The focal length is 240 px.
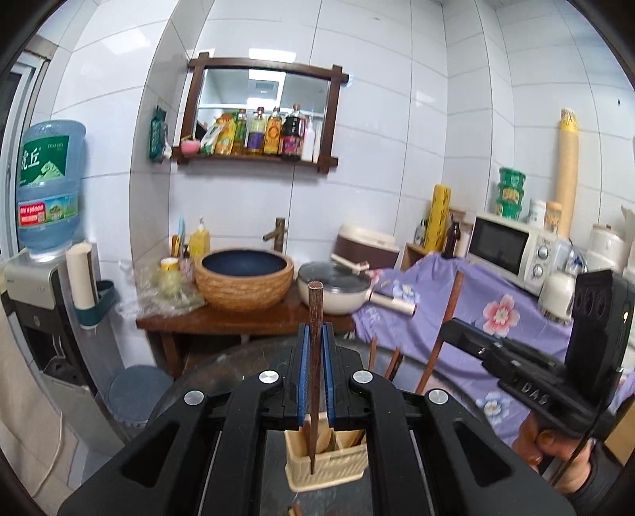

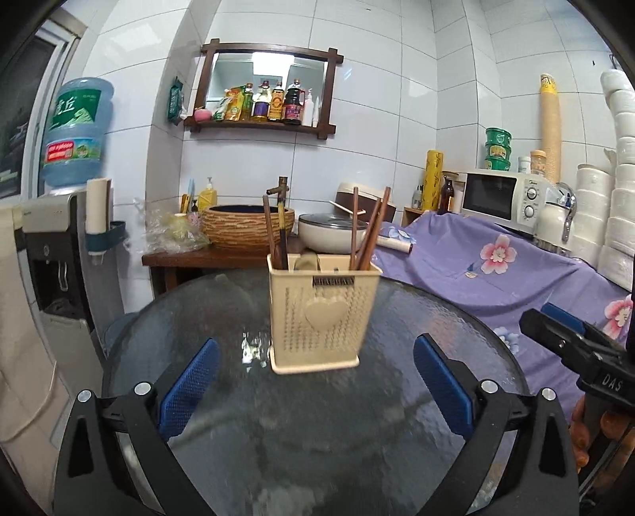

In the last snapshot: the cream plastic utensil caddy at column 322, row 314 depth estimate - 11.9 inches.
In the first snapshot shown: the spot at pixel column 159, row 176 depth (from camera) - 31.4 inches.
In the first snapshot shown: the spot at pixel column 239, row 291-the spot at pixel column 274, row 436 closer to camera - The spot at pixel column 274, row 436.
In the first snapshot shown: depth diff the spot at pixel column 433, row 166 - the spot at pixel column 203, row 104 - 15.2 inches.
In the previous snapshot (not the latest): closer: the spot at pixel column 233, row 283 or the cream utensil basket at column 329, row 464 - The cream utensil basket at column 329, row 464.
